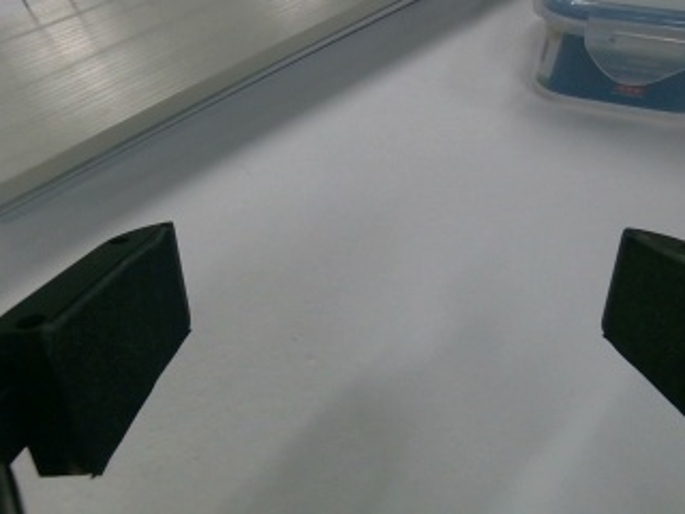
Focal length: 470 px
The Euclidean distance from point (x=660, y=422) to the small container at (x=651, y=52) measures 158 millimetres.
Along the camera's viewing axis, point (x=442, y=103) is 235 millimetres out.
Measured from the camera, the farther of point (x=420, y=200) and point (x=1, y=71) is point (x=1, y=71).
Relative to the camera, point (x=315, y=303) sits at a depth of 170 millimetres.
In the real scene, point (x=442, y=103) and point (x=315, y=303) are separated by 130 millimetres, point to point.
